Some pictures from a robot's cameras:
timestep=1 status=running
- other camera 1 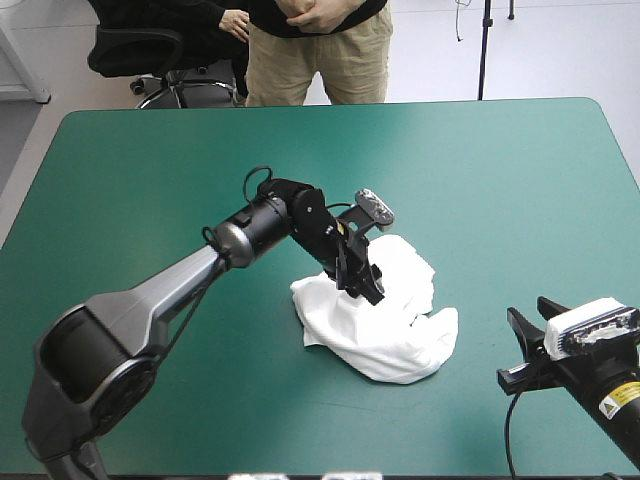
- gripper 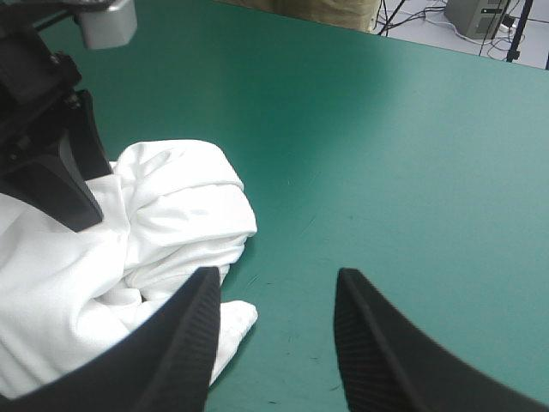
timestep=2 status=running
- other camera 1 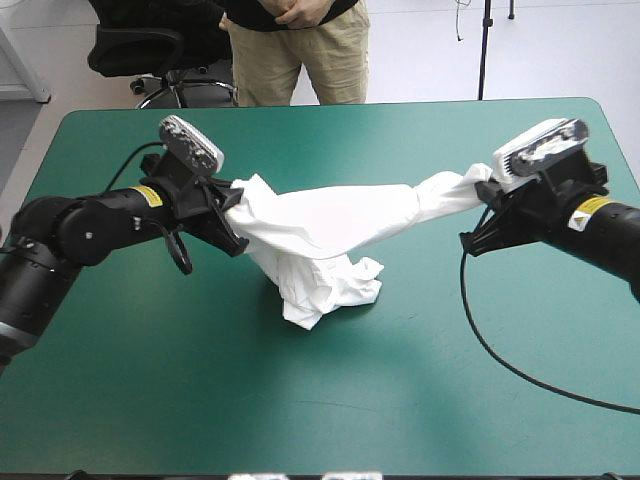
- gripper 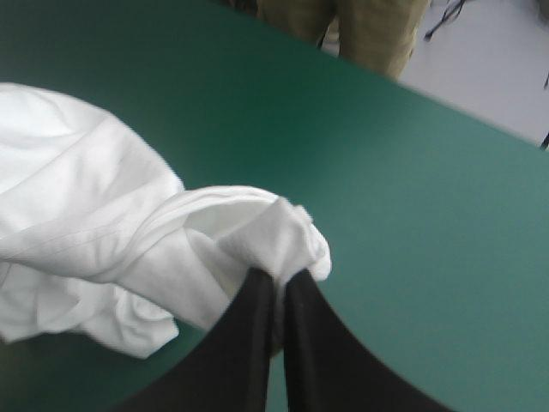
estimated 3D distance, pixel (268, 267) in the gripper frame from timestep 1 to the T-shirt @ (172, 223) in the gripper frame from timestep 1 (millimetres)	88
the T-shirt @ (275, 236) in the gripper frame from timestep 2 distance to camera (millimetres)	120
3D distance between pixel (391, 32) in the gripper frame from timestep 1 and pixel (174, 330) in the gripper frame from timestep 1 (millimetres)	2511
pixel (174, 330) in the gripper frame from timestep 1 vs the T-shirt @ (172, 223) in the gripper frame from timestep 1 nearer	pixel (174, 330) in the gripper frame from timestep 1
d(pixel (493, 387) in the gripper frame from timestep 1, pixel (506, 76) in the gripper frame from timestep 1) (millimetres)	635
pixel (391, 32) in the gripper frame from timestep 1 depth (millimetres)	2342
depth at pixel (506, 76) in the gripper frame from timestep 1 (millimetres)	599
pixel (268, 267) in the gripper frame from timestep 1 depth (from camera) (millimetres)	357
